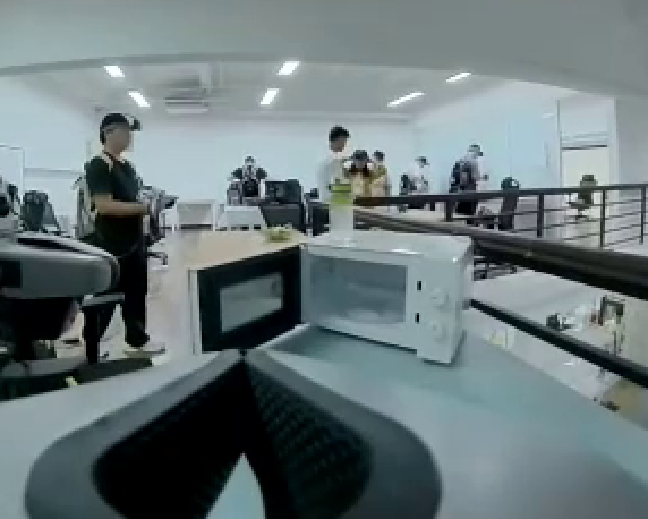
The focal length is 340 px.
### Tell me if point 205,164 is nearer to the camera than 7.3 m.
yes

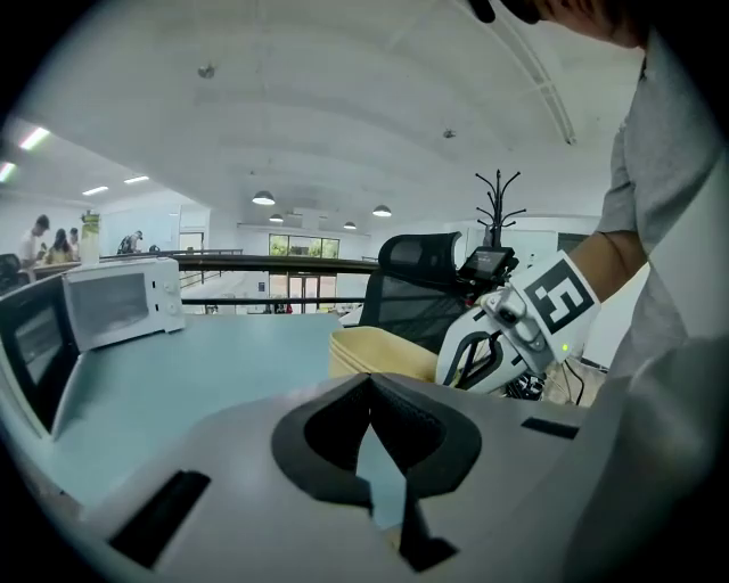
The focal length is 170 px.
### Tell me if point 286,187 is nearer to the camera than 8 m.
yes

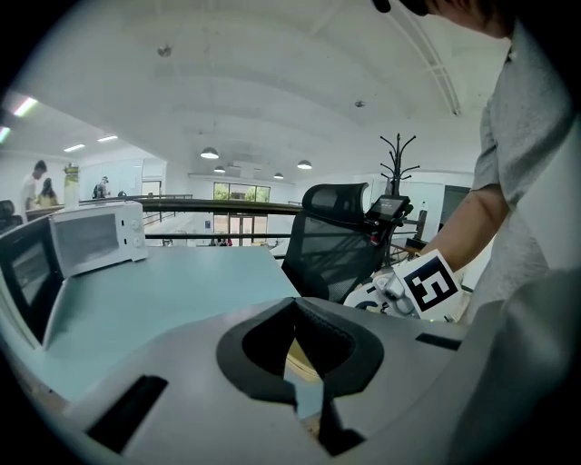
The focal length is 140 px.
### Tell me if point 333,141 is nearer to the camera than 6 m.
yes

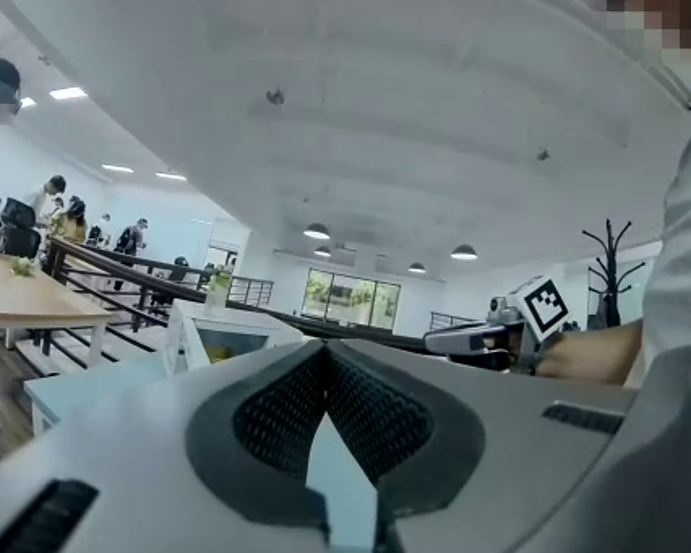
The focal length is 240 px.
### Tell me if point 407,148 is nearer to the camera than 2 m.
no

